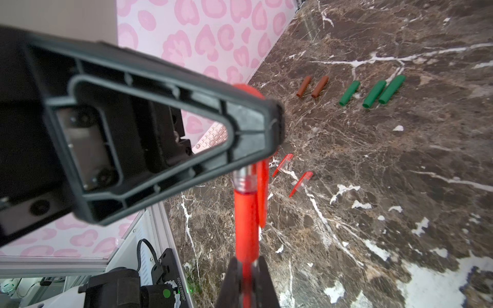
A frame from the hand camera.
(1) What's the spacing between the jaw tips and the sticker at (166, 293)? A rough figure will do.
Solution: approx. 13 in
